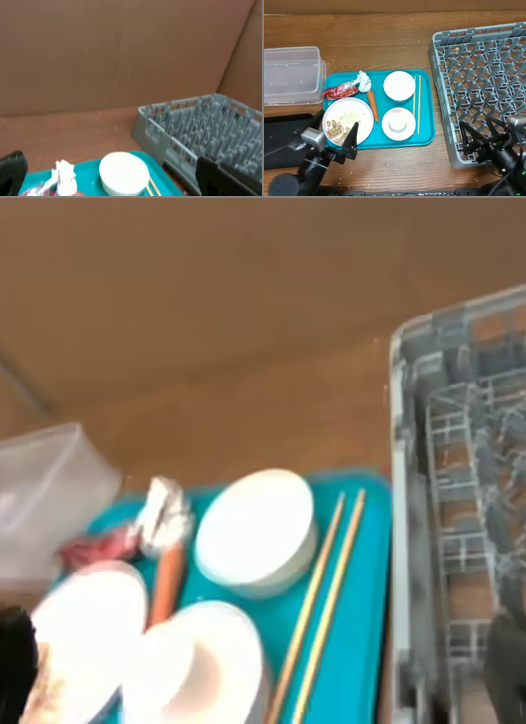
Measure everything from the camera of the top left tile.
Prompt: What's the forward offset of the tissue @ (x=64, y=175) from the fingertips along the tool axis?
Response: 201 mm or so.

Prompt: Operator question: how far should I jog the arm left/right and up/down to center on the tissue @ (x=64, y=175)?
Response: 101 mm to the left and 249 mm down.

